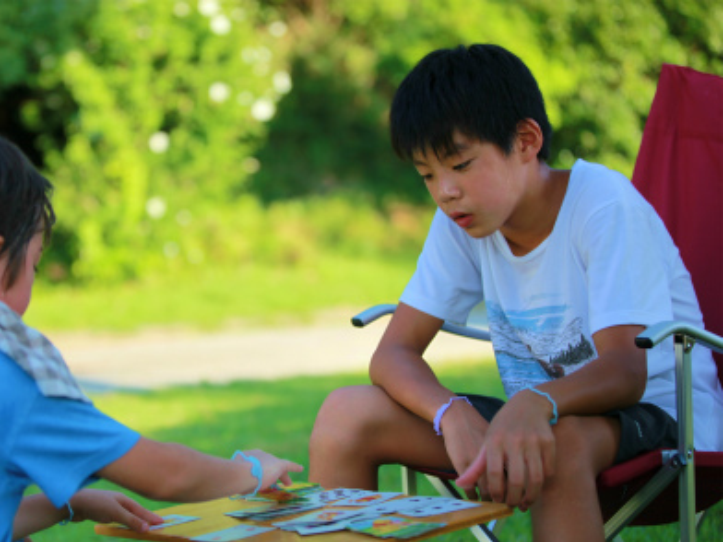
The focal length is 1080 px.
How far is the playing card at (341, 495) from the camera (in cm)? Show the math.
Opposite edges: (317, 498), (368, 491)
Actual size: about 9.4 cm
Size in pixels = sqrt((368 - 317)^2 + (498 - 491)^2) = 51 px
Distance from the camera = focal length * actual size / size in pixels = 1080 * 9.4 / 51 = 199.1 cm
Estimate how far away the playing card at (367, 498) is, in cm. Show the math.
Opposite edges: (331, 505), (405, 494)
Actual size: about 13.1 cm
Size in pixels = sqrt((405 - 331)^2 + (505 - 494)^2) = 75 px
Distance from the camera = focal length * actual size / size in pixels = 1080 * 13.1 / 75 = 188.6 cm
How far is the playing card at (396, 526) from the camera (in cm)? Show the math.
Opposite edges: (347, 527), (442, 527)
Actual size: about 13.9 cm
Size in pixels = 442 - 347 = 95 px
Distance from the camera = focal length * actual size / size in pixels = 1080 * 13.9 / 95 = 158.0 cm
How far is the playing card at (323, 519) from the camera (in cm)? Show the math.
Opposite edges: (279, 528), (361, 508)
Actual size: about 13.4 cm
Size in pixels = sqrt((361 - 279)^2 + (528 - 508)^2) = 84 px
Distance from the camera = focal length * actual size / size in pixels = 1080 * 13.4 / 84 = 172.3 cm
